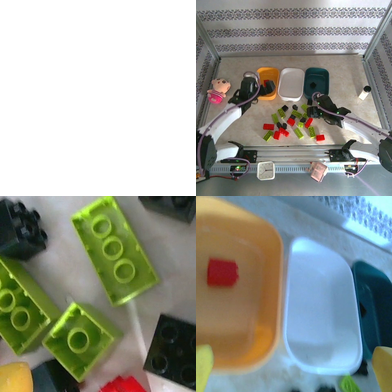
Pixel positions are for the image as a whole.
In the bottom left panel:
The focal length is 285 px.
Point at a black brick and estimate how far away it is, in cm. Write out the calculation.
Position in the image: (181, 351)
Edges: (171, 381), (190, 322)
Size in the image = √((190 - 171)² + (381 - 322)²) = 62 px
Real size ≈ 3.1 cm
Distance from the camera = focal length · real size / size in the image = 285 · 3.1 / 62 = 14.2 cm
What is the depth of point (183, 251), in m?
0.171
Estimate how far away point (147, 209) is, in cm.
17.8
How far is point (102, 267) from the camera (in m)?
0.172
